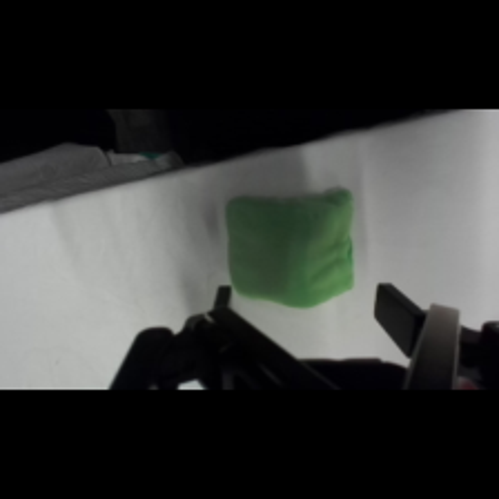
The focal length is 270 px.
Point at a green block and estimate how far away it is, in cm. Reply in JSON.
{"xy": [297, 252], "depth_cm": 18.6}
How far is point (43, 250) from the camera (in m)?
0.215
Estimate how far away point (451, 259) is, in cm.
22.4
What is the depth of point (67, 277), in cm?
22.0
